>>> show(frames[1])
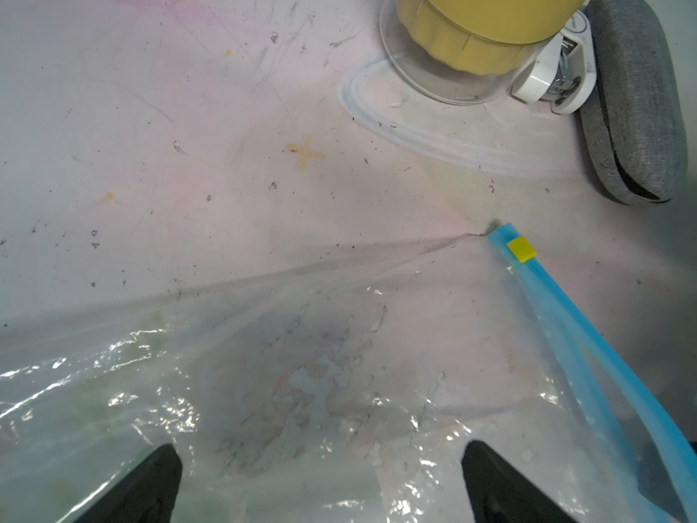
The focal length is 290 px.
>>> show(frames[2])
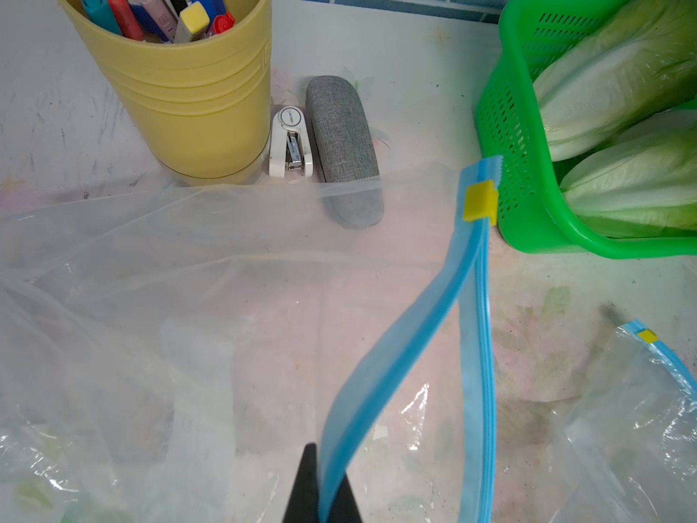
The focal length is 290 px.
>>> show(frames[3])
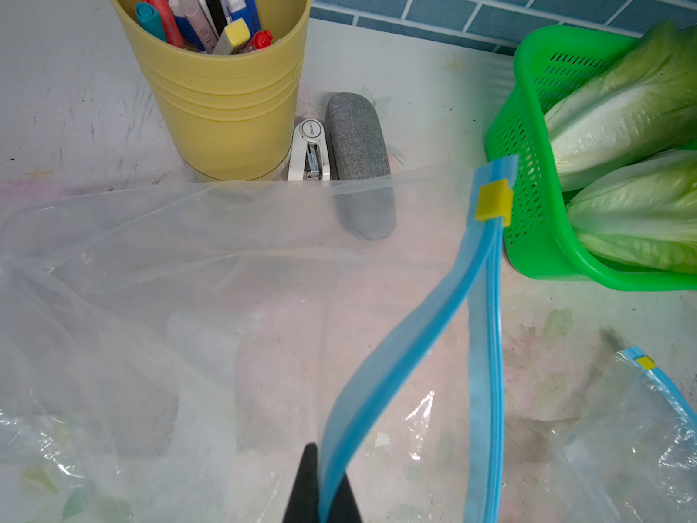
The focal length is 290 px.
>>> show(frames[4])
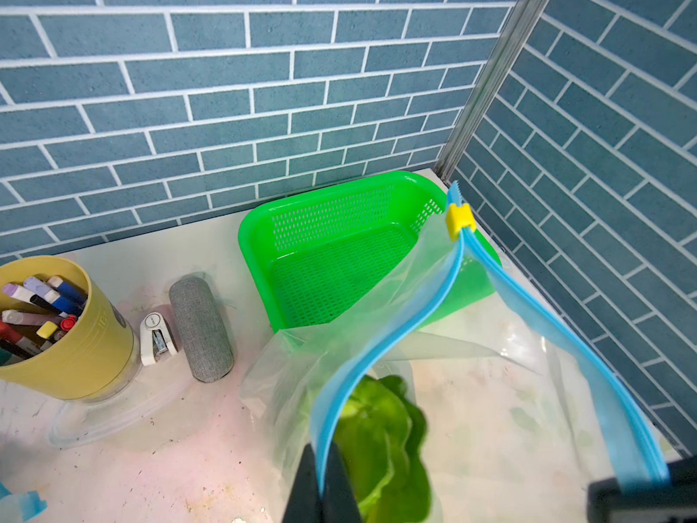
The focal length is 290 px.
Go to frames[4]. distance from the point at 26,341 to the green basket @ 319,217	40.8 cm
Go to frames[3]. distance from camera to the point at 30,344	21.4 cm
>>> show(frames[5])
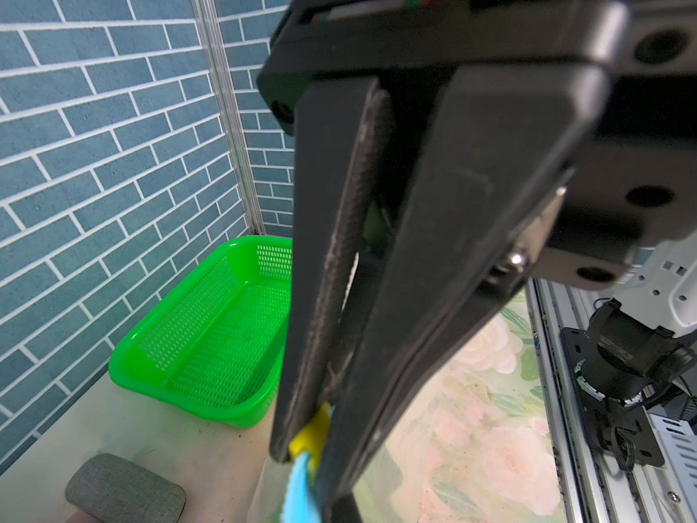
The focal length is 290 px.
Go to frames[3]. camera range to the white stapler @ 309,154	30.8 cm
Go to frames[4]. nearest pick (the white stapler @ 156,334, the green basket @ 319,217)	the white stapler
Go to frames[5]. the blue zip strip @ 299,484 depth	7.0 cm
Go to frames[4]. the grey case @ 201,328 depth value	39.2 cm
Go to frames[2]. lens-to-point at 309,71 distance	35.0 cm
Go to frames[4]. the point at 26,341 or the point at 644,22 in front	the point at 26,341
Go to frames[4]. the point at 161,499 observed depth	30.5 cm
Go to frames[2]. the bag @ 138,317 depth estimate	23.9 cm
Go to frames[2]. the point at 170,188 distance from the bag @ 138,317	11.9 cm
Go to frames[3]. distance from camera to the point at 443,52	43.8 cm
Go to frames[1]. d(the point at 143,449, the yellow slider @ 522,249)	22.2 cm
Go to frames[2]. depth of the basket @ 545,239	29.5 cm
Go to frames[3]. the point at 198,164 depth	24.1 cm
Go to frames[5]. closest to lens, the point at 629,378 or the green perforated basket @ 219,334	the point at 629,378
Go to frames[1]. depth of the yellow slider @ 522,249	18.6 cm
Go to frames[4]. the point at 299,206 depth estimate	48.1 cm
